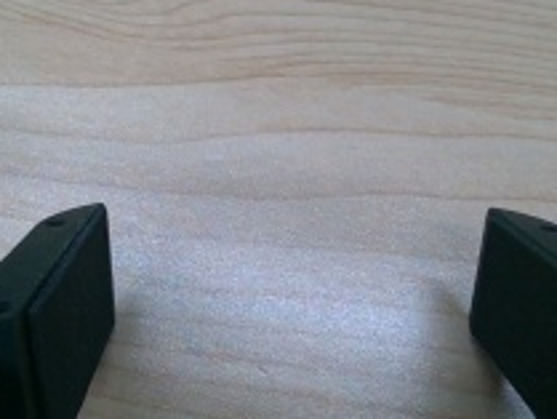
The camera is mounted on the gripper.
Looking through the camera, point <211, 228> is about 11.6 centimetres away.
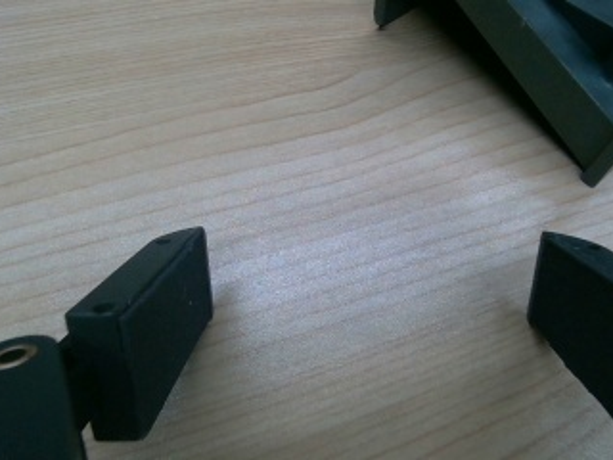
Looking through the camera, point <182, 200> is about 12.2 centimetres away.
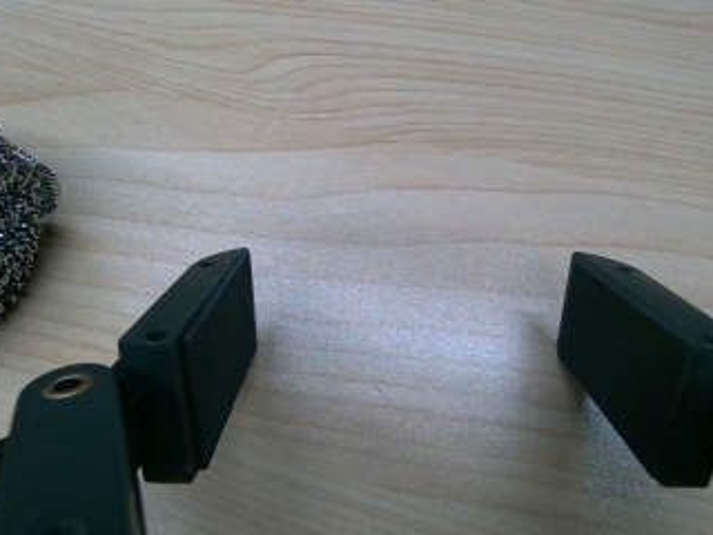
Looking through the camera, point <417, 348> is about 10.7 centimetres away.
